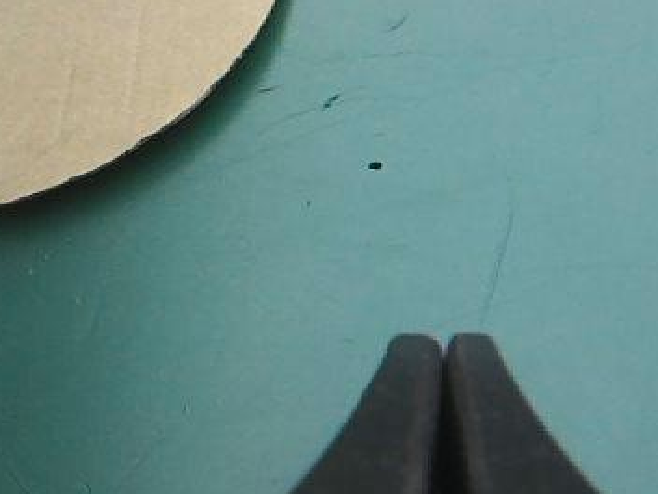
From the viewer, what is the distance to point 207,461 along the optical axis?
228 mm

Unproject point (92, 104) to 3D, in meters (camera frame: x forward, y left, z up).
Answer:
(0.264, 0.066, 0.040)

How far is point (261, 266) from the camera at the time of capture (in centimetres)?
24.5

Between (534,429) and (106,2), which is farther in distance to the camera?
(106,2)

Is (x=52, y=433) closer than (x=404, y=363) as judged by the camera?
No

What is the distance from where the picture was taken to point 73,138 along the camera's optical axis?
0.853ft

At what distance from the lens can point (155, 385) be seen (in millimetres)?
236

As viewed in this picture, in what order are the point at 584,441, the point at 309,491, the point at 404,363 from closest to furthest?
the point at 309,491, the point at 404,363, the point at 584,441

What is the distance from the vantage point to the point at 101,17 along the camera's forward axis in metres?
0.28

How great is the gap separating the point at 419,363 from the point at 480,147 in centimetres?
15.3

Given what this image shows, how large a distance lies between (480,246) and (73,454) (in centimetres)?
11.1

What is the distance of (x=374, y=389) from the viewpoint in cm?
10.3

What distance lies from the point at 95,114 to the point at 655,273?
0.521ft

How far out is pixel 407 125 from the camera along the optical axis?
0.842 ft

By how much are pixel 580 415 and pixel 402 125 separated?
0.301ft

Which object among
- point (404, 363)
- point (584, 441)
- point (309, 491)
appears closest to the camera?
point (309, 491)

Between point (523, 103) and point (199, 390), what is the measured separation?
11.7cm

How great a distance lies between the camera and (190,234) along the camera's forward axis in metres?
0.25

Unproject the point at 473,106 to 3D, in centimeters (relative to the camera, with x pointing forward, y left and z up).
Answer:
(25.7, -4.1, 4.0)

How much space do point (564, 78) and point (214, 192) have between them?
10.4 cm

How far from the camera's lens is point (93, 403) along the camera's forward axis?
23.5cm

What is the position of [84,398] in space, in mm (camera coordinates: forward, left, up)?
(235, 58, -36)
